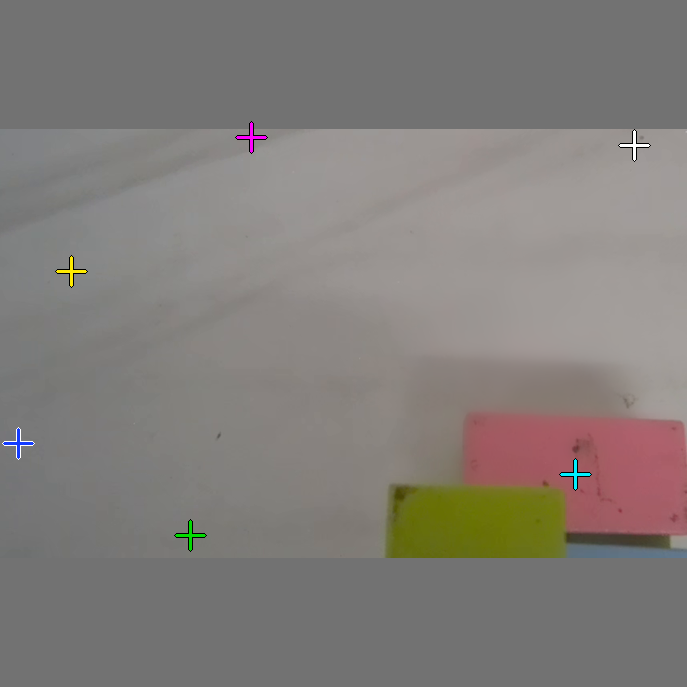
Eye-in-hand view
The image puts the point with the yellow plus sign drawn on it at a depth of 20 cm.
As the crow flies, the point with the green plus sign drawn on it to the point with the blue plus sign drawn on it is 6 cm.
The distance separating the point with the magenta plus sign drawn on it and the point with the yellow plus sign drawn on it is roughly 7 cm.
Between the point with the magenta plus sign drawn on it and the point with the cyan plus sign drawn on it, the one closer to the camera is the point with the cyan plus sign drawn on it.
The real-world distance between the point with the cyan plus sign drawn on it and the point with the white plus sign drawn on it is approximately 13 cm.
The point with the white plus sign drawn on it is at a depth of 19 cm.
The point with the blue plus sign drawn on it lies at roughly 19 cm from the camera.
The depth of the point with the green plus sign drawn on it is 17 cm.
